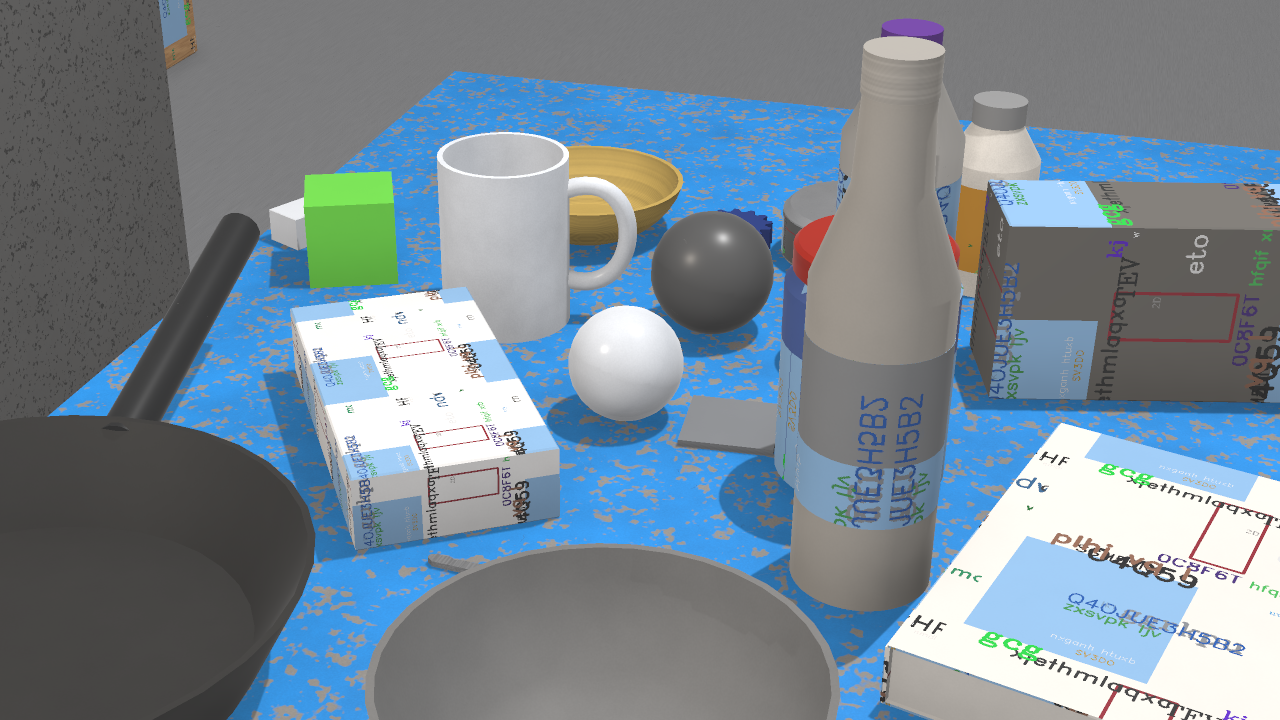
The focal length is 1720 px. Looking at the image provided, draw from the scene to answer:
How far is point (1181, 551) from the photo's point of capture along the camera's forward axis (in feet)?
2.32

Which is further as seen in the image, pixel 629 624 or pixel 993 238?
pixel 993 238

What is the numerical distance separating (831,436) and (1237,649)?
172 mm

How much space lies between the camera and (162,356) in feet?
2.61

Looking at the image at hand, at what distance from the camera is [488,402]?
0.79 meters

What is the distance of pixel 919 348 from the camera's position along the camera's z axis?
660mm

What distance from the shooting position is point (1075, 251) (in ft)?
2.76

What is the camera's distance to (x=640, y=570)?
659 millimetres

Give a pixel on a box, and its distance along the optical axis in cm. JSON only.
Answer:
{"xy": [422, 418], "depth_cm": 77.8}

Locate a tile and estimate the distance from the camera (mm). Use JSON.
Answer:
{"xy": [730, 426], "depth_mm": 843}

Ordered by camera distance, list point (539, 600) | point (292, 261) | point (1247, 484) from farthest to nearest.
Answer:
point (292, 261) > point (1247, 484) > point (539, 600)

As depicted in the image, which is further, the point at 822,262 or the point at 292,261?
the point at 292,261

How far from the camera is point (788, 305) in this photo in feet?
2.49

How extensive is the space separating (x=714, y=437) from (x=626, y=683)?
204 millimetres

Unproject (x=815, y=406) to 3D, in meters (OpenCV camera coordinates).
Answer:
(0.070, 0.019, 0.685)

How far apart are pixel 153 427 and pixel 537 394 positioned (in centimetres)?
20.3

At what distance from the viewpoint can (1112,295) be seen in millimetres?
852

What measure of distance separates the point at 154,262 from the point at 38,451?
2.367 ft

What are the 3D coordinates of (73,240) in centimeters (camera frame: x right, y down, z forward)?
(-43.6, -9.2, 132.6)
